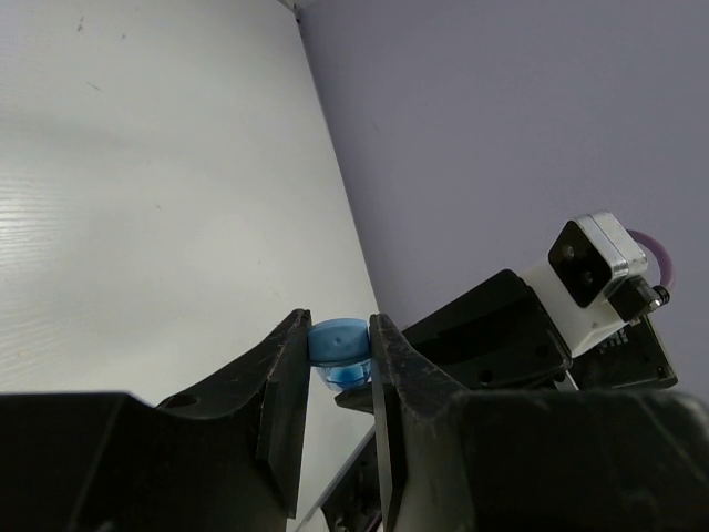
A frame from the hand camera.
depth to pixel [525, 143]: 71 centimetres
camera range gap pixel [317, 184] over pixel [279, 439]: 59 centimetres
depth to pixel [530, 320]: 24 centimetres
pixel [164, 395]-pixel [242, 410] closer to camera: pixel [242, 410]
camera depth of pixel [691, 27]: 61 centimetres
